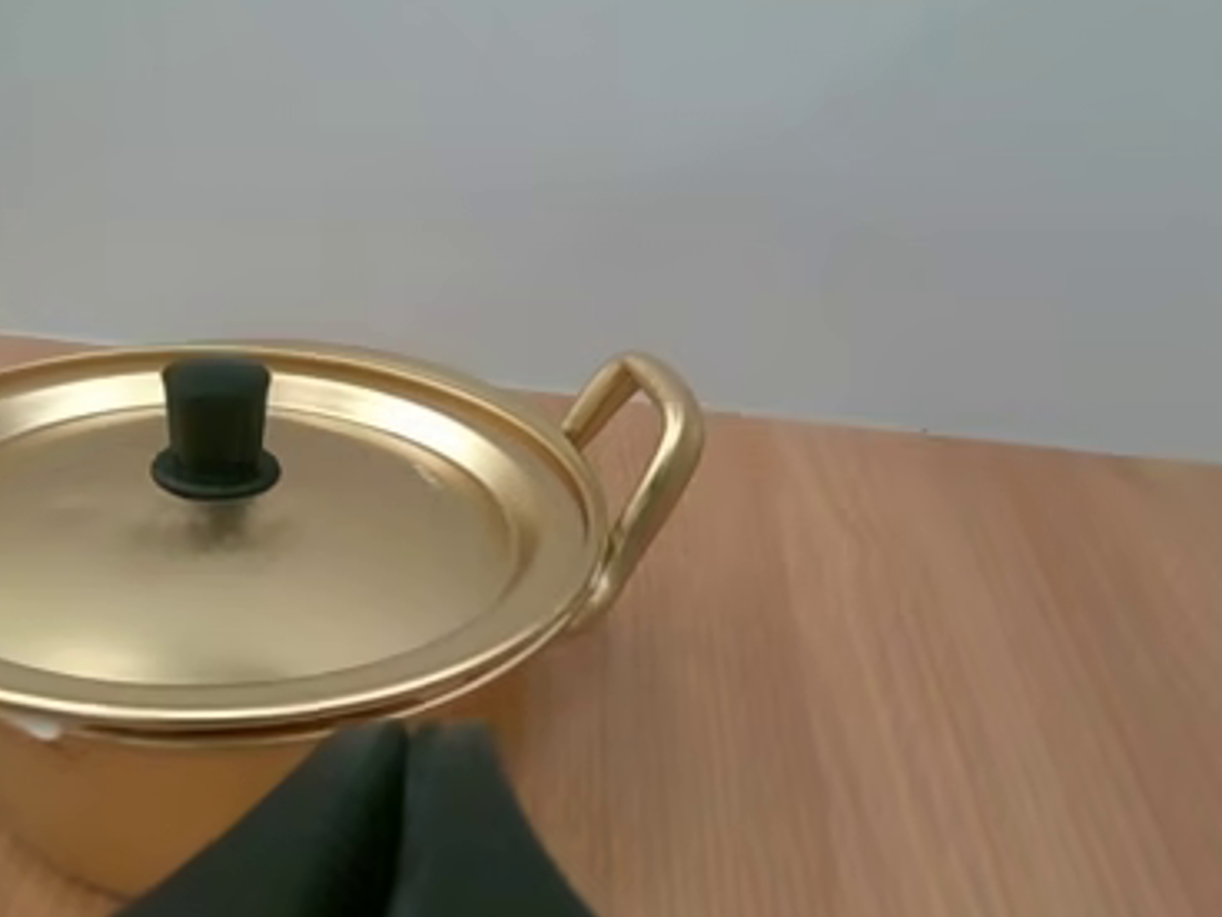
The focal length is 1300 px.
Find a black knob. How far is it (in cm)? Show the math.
Pixel: (217, 460)
Opposite edges: (217, 360), (217, 500)
Apparent span = 500 - 360 = 140 px
Actual span ≈ 3.0 cm
Distance from the camera = focal length * actual span / apparent span = 1300 * 3.0 / 140 = 27.9 cm
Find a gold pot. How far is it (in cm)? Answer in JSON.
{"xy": [180, 559], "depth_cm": 26.1}
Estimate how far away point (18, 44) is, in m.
0.45
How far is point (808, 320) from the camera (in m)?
0.48
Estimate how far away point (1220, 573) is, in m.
0.43
